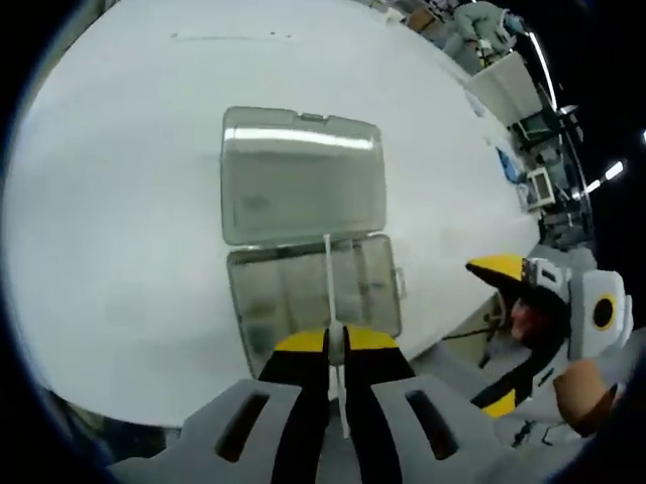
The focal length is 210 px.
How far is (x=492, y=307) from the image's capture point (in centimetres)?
210.7

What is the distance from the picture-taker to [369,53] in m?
0.380

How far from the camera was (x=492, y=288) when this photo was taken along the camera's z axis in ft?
1.417

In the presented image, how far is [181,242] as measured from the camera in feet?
0.571

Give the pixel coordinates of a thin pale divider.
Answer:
(328, 282)

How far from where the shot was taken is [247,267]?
7.89 inches

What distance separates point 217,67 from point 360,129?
24.4 cm

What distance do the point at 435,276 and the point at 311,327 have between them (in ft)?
0.734

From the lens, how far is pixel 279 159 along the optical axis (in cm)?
18.0

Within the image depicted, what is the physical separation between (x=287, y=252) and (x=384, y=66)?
49.2 centimetres

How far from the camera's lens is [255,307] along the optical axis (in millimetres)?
197

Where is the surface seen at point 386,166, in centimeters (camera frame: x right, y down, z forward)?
(8.4, -10.5, 31.2)

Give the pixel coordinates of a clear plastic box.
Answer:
[293,303]

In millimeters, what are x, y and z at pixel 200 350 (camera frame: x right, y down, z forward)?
(-132, 116, 163)

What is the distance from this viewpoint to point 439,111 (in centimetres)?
45.9

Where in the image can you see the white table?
(121,203)

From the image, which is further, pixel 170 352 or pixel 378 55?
pixel 378 55

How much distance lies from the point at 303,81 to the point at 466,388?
0.529 m

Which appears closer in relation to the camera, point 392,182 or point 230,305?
point 230,305

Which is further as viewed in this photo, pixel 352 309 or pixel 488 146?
pixel 488 146
